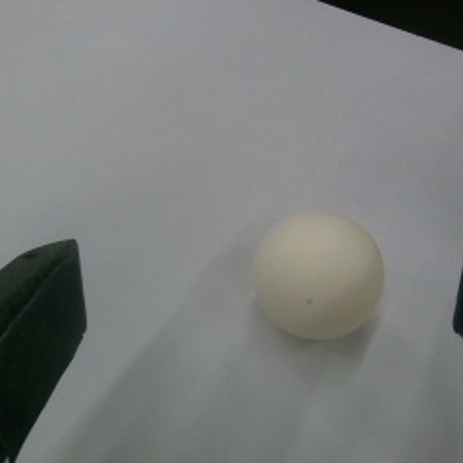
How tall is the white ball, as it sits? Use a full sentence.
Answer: As it sits, the white ball is 1.6 inches tall.
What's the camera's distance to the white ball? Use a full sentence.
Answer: The white ball appears at a camera distance of 4.6 inches.
